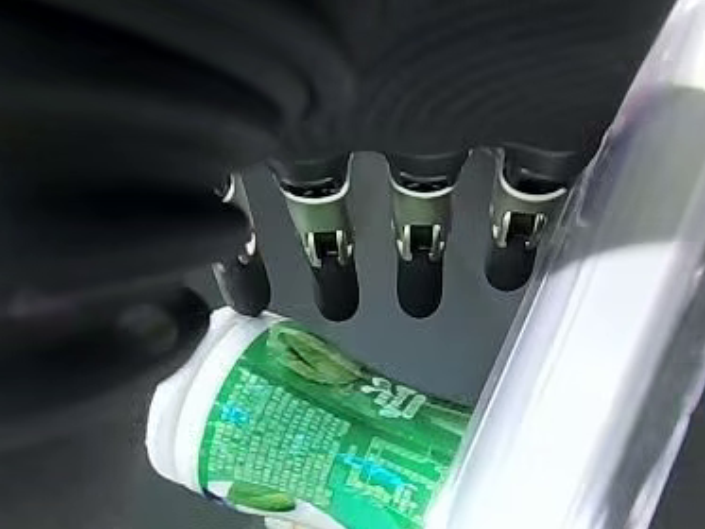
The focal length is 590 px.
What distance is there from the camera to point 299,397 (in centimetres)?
10.5

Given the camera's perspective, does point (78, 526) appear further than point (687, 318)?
No

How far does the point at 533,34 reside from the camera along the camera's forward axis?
0.067m

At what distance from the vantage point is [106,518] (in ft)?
0.221

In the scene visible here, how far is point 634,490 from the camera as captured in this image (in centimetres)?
10.0

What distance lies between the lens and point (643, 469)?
0.332ft

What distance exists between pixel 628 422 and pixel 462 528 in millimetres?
35

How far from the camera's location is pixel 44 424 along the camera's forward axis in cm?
5.7

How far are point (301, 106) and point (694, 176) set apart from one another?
0.078 metres

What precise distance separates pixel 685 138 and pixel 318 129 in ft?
0.239

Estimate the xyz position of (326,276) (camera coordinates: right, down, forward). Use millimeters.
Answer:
(-7, 4, 162)

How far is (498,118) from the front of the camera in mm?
80

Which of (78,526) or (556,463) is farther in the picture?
(556,463)

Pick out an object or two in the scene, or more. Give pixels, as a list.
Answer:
- cup (322,437)

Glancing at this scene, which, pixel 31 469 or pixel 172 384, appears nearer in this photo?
pixel 31 469

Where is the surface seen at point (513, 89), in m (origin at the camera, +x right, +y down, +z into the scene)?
(0.019, -0.021, 0.075)

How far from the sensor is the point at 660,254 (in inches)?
4.14

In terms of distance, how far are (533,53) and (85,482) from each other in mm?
67
